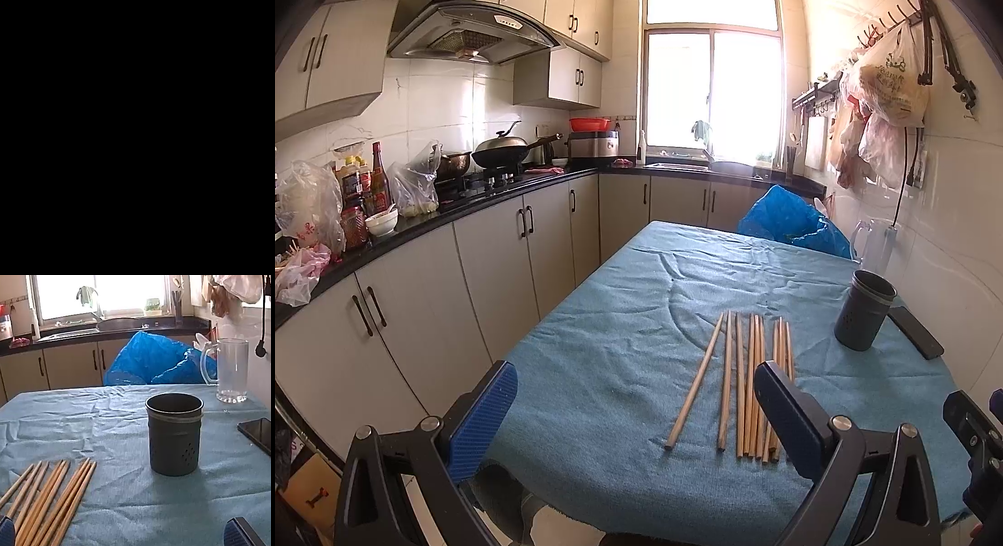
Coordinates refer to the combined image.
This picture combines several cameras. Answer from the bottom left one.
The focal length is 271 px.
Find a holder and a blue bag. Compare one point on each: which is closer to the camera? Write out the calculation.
Holder: pixel (175, 435), depth ≈ 35.3 cm
Blue bag: pixel (149, 360), depth ≈ 99.3 cm
Comparison: 35.3 < 99.3
Closer: holder
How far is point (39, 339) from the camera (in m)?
1.90
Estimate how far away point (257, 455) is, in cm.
40.8
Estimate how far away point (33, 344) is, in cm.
164.4
